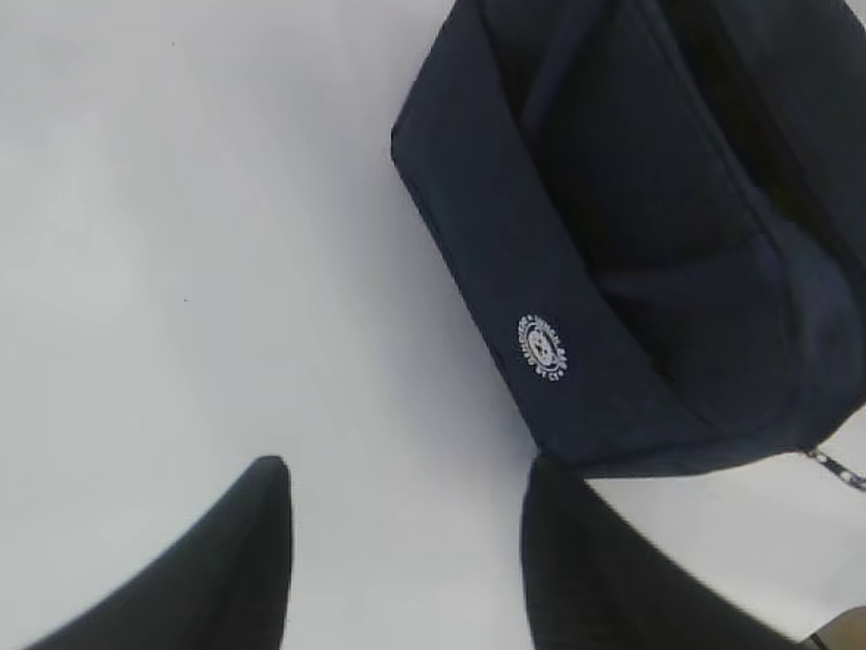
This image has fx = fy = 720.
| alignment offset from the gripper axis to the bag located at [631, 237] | Right: 8.1 cm, up: 0.6 cm. |
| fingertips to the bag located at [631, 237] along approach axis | 15.2 cm. |
